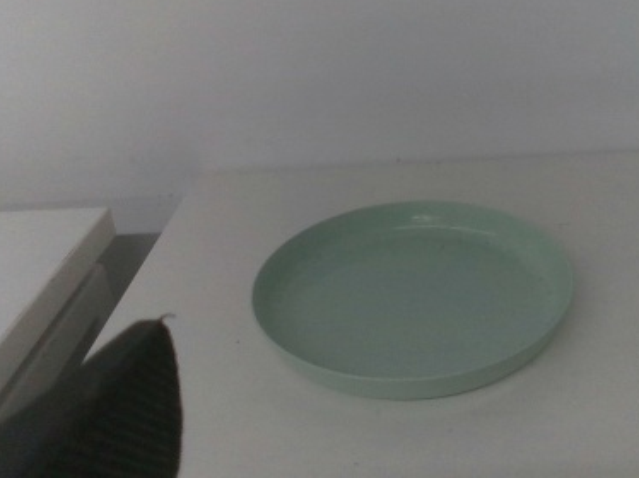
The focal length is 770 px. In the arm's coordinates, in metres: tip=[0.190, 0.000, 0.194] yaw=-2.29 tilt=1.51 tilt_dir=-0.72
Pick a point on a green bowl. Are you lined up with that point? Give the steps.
Green bowl: pixel (414, 292)
Where the gripper would land if lowered vertically: below the image
Error right in the image ≈ 0.000 m
Error up in the image ≈ 0.292 m
Image right, in the arm's axes = (cos(yaw), sin(yaw)) = (cos(-2.29), sin(-2.29)) = (-0.659, -0.752)
Image up, in the arm's axes = (-sin(yaw), cos(yaw)) = (0.752, -0.659)
Move = error right × image right + error up × image up = 0.000 × (-0.659, -0.752) + 0.292 × (0.752, -0.659) = (0.220, -0.192) m
Target = tip + move = (0.190, 0.000) + (0.220, -0.192) = (0.410, -0.192) m
Distance to move = √(0.220² + (-0.192)²) = 0.292 m
Lined up (within 0.02 m)? 0.292 ≥ 0.02, so no
